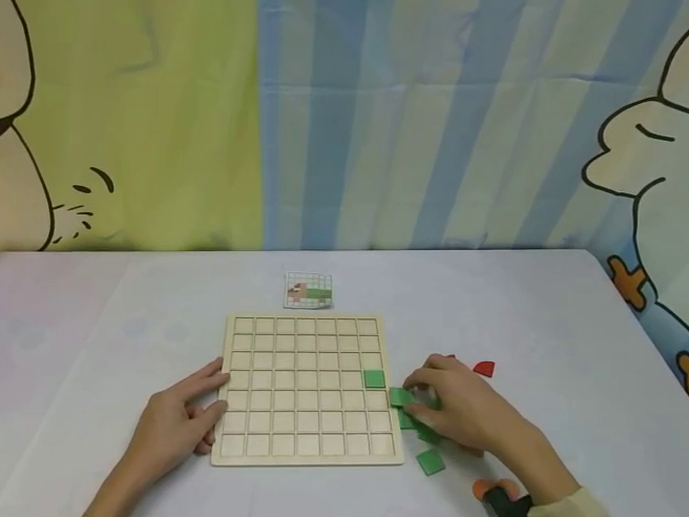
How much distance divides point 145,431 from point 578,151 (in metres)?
0.702

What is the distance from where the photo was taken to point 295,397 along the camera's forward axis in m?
0.637

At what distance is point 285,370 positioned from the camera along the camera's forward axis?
2.165ft

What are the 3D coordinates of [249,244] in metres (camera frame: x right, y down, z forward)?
(-0.156, -0.026, 0.798)

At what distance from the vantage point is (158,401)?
56.3 centimetres

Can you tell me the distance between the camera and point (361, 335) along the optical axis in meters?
0.716

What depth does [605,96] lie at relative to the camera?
66.4 centimetres

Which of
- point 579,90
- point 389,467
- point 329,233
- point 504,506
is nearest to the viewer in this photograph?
point 504,506

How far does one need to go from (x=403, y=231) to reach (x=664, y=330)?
16.37 inches

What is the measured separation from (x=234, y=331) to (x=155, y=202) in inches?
9.48

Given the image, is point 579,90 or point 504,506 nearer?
point 504,506

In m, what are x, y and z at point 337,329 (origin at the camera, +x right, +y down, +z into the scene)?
(-0.012, 0.112, 0.717)

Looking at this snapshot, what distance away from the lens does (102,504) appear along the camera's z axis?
18.72 inches

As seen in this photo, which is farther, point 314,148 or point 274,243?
point 274,243

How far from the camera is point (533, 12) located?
56.1cm

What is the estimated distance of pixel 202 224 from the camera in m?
0.756

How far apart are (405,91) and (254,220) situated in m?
0.308

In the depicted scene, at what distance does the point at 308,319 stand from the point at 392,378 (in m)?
0.148

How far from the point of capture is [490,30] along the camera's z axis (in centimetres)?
56.4

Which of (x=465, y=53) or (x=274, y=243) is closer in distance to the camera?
(x=465, y=53)

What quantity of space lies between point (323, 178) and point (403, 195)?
0.136m

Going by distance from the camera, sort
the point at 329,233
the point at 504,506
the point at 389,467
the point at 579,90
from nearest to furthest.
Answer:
1. the point at 504,506
2. the point at 389,467
3. the point at 579,90
4. the point at 329,233

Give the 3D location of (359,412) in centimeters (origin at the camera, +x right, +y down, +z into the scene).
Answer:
(1.7, 21.0, 63.1)
